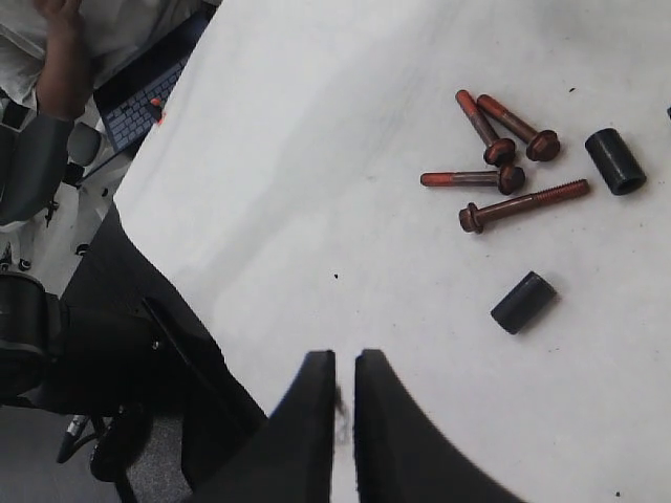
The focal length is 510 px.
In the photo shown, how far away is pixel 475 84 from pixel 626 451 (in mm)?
248

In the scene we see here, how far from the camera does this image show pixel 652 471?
235 millimetres

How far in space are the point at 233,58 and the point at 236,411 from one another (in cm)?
40.5

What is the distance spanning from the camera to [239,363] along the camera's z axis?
44.0 cm

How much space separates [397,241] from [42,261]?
2809mm

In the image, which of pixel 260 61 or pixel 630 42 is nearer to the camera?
pixel 630 42

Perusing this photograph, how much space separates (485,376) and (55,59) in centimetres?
112.5

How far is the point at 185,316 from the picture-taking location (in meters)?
0.513

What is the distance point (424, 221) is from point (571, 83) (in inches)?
5.00

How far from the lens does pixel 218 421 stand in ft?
1.416

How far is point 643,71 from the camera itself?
0.297m

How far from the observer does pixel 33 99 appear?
45.72 inches

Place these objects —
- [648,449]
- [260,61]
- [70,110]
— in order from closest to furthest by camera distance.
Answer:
[648,449] → [260,61] → [70,110]

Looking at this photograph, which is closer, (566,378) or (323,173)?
(566,378)

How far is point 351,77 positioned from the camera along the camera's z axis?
46.4 centimetres

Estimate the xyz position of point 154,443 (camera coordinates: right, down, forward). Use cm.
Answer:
(-17.3, 19.8, 47.9)

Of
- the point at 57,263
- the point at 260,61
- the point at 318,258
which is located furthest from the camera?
the point at 57,263

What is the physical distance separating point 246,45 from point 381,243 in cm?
34.8

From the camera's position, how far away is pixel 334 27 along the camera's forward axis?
50.4cm

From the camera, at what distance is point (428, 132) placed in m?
0.386

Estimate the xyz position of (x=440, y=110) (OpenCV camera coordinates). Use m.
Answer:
(0.074, -0.088, 0.384)

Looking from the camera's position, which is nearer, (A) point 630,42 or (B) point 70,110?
(A) point 630,42

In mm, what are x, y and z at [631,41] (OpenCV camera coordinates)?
(172, -111, 308)
